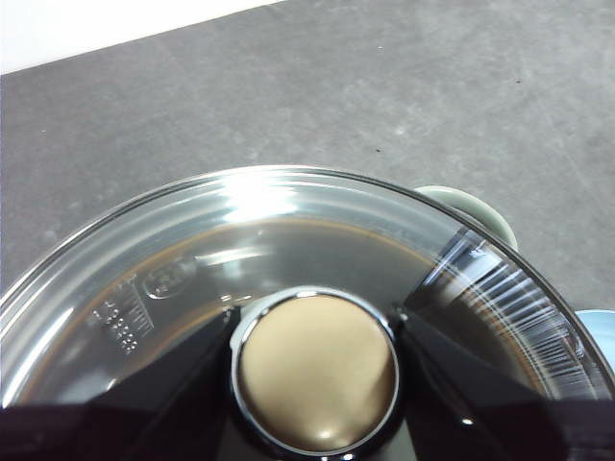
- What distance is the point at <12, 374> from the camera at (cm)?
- Its depth is about 16.0 centimeters.
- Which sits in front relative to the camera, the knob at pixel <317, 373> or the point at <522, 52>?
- The knob at pixel <317, 373> is the nearer one.
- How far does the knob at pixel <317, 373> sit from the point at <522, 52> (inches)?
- 23.5 inches or so.
